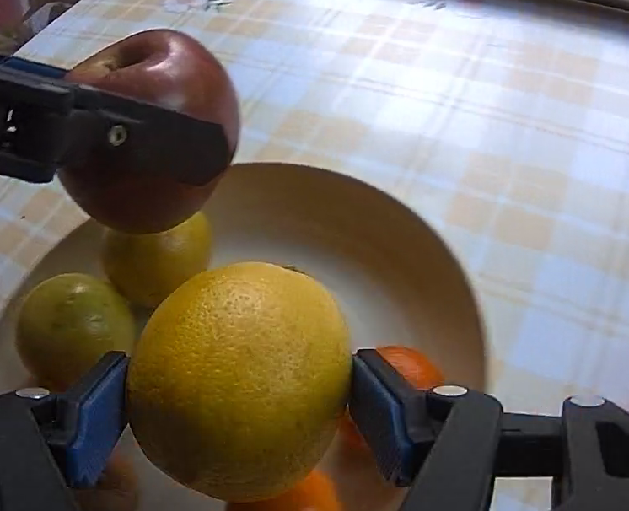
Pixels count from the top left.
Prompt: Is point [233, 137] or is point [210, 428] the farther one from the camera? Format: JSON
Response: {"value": "point [233, 137]"}

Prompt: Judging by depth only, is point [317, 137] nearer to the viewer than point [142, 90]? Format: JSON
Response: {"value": false}

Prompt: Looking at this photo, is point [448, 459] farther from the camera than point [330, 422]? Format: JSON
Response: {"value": false}

